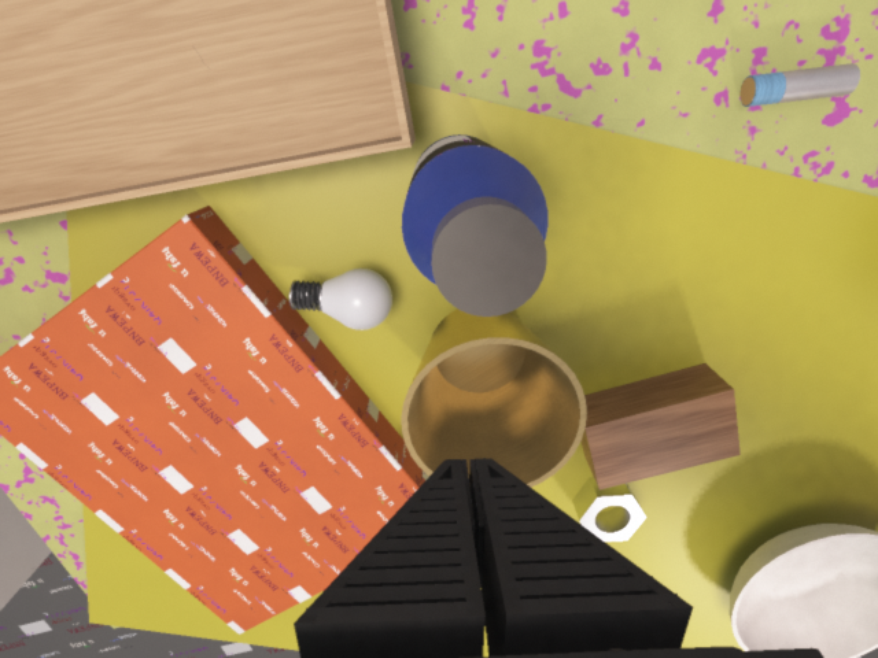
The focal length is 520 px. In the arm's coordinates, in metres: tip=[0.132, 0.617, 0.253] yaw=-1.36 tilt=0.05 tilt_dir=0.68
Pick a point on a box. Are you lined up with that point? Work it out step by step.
Box: at (207, 425)
Going straight down, the gripper lands at: (446, 271)
Error right in the image ≈ -0.140 m
Error up in the image ≈ -0.082 m
Image right, in the arm's axes = (cos(yaw), sin(yaw)) = (cos(-1.36), sin(-1.36)) = (0.209, -0.978)
Image up, in the arm's axes = (-sin(yaw), cos(yaw)) = (0.978, 0.209)
Move = error right · image right + error up · image up = -0.140 · (0.209, -0.978) + (-0.082) · (0.978, 0.209) = (-0.109, 0.120) m
New position = tip + move = (0.132, 0.617) + (-0.109, 0.120) = (0.023, 0.737) m
Length of the move = √((-0.109)² + 0.120²) = 0.162 m
Lined up (within 0.02 m)? 0.162 ≥ 0.02, so no
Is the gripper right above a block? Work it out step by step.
Block: at (660, 425)
Going straight down, the gripper lands at: (446, 271)
Error right in the image ≈ 0.124 m
Error up in the image ≈ -0.086 m
Image right, in the arm's axes = (cos(yaw), sin(yaw)) = (cos(-1.36), sin(-1.36)) = (0.209, -0.978)
Image up, in the arm's axes = (-sin(yaw), cos(yaw)) = (0.978, 0.209)
Move = error right · image right + error up · image up = 0.124 · (0.209, -0.978) + (-0.086) · (0.978, 0.209) = (-0.058, -0.139) m
New position = tip + move = (0.132, 0.617) + (-0.058, -0.139) = (0.074, 0.478) m
Length of the move = √((-0.058)² + (-0.139)²) = 0.151 m
Lined up (within 0.02 m)? 0.151 ≥ 0.02, so no
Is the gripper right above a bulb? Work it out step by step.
Bulb: at (346, 298)
Going straight down, the gripper lands at: (446, 271)
Error right in the image ≈ -0.053 m
Error up in the image ≈ -0.004 m
Image right, in the arm's axes = (cos(yaw), sin(yaw)) = (cos(-1.36), sin(-1.36)) = (0.209, -0.978)
Image up, in the arm's axes = (-sin(yaw), cos(yaw)) = (0.978, 0.209)
Move = error right · image right + error up · image up = -0.053 · (0.209, -0.978) + (-0.004) · (0.978, 0.209) = (-0.015, 0.051) m
New position = tip + move = (0.132, 0.617) + (-0.015, 0.051) = (0.117, 0.668) m
Length of the move = √((-0.015)² + 0.051²) = 0.053 m
Lined up (within 0.02 m)? 0.053 ≥ 0.02, so no
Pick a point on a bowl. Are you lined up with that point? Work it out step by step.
Bowl: at (810, 592)
Going straight down, the gripper lands at: (446, 271)
Error right in the image ≈ 0.279 m
Error up in the image ≈ -0.260 m
Image right, in the arm's axes = (cos(yaw), sin(yaw)) = (cos(-1.36), sin(-1.36)) = (0.209, -0.978)
Image up, in the arm's axes = (-sin(yaw), cos(yaw)) = (0.978, 0.209)
Move = error right · image right + error up · image up = 0.279 · (0.209, -0.978) + (-0.260) · (0.978, 0.209) = (-0.196, -0.327) m
New position = tip + move = (0.132, 0.617) + (-0.196, -0.327) = (-0.064, 0.290) m
Length of the move = √((-0.196)² + (-0.327)²) = 0.381 m
Lined up (within 0.02 m)? 0.381 ≥ 0.02, so no
